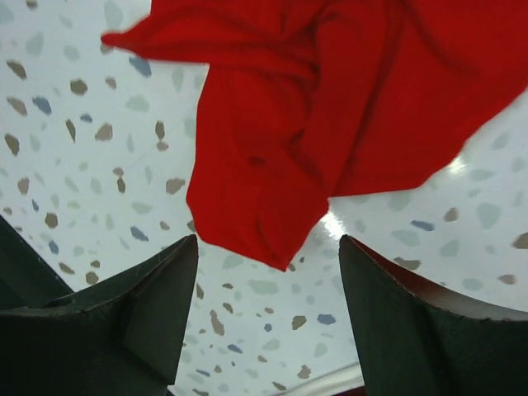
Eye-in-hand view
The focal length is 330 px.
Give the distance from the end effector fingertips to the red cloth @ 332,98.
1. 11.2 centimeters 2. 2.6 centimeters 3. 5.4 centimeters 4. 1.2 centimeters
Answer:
1
